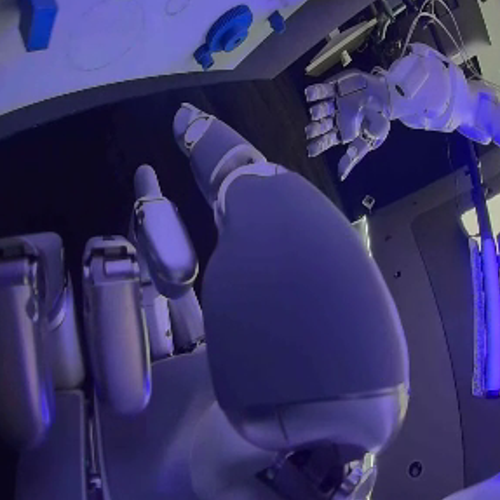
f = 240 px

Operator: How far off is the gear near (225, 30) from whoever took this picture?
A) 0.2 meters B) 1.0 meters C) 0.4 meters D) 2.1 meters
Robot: A) 0.2 meters
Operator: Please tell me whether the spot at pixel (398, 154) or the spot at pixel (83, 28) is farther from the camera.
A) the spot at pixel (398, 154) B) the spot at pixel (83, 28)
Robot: A) the spot at pixel (398, 154)
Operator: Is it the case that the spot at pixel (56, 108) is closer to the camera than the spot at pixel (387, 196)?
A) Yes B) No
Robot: A) Yes
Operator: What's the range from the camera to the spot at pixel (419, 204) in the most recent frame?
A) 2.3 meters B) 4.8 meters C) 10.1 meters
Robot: A) 2.3 meters
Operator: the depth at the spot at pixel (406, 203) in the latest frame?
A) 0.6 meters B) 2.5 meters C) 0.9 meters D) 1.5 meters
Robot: B) 2.5 meters
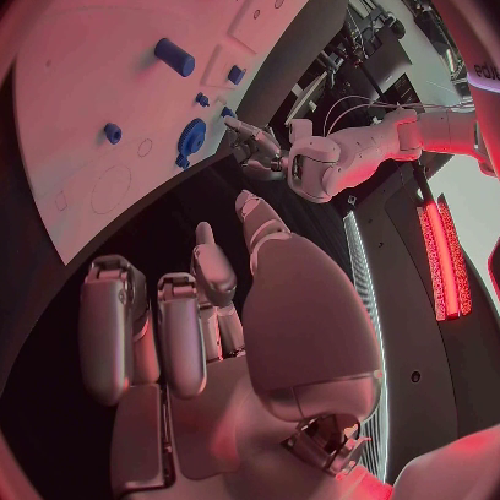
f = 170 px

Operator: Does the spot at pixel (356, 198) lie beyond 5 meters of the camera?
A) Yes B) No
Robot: B) No
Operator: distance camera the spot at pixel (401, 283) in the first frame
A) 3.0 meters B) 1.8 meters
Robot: B) 1.8 meters
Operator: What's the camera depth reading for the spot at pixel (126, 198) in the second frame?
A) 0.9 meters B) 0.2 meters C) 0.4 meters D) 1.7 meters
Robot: B) 0.2 meters
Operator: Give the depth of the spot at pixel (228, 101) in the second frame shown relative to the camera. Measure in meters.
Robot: 0.3 meters
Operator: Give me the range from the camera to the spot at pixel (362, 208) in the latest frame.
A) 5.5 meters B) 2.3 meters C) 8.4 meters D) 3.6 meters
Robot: B) 2.3 meters
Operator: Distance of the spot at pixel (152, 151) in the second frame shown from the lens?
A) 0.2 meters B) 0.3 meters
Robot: A) 0.2 meters
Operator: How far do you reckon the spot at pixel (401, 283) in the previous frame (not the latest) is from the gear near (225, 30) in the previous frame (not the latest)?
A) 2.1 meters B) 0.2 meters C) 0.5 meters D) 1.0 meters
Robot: A) 2.1 meters
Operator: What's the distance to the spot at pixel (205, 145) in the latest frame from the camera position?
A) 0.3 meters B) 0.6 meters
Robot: A) 0.3 meters
